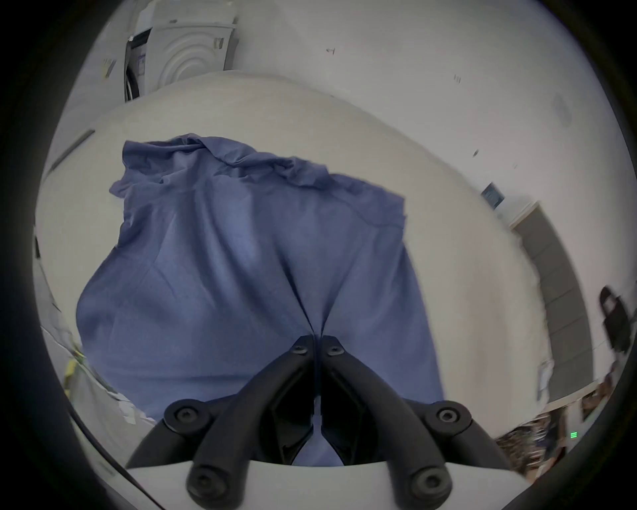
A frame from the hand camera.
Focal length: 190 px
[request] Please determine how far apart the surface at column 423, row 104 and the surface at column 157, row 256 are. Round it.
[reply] 47 inches
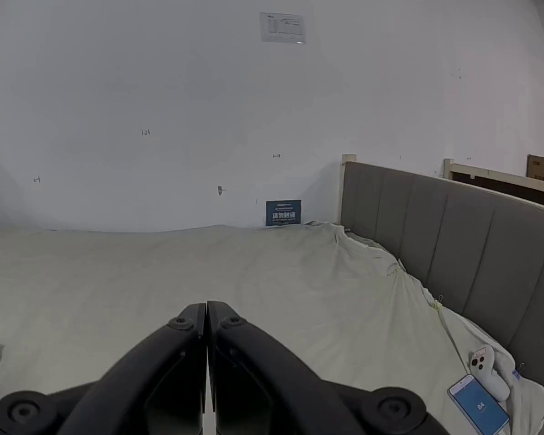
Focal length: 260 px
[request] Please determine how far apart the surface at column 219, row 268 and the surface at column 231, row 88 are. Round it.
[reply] 31 inches
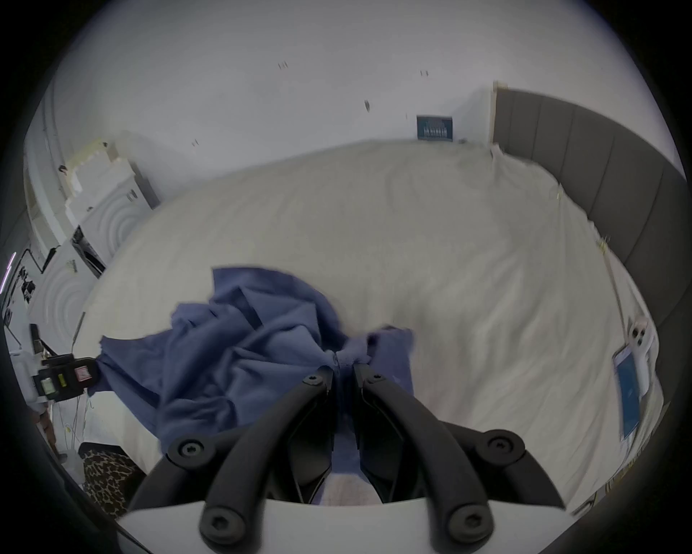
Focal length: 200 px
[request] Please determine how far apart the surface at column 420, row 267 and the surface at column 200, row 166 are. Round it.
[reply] 54 inches
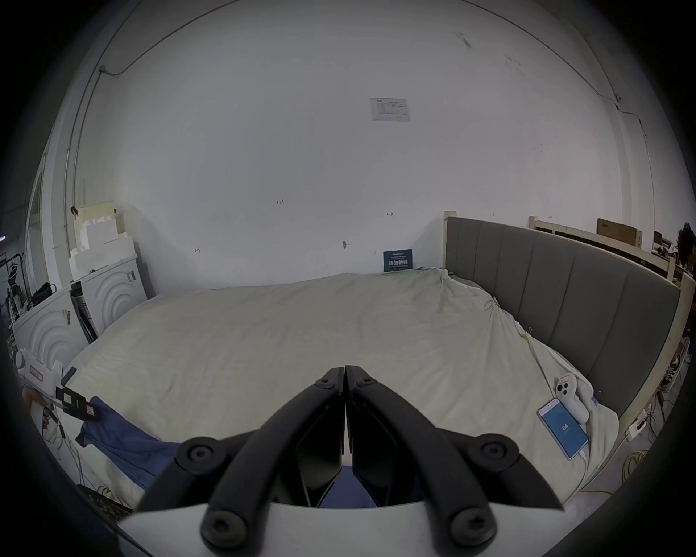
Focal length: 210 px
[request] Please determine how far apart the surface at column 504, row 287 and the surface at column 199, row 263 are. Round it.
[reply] 66 inches
